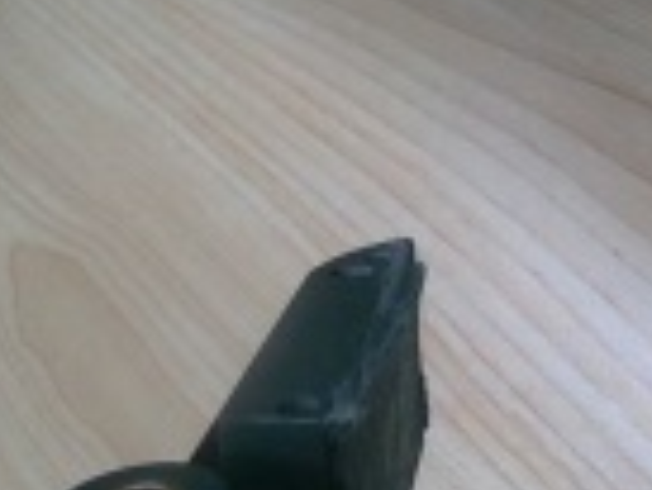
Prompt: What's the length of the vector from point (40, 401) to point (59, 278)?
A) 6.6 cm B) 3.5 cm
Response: B

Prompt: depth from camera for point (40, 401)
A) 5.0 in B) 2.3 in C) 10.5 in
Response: C

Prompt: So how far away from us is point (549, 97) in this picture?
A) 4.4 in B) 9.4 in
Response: B

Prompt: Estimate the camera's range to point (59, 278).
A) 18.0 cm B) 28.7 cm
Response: B

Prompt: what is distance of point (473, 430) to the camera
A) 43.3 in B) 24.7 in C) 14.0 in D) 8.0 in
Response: D

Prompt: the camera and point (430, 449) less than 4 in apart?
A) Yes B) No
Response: B

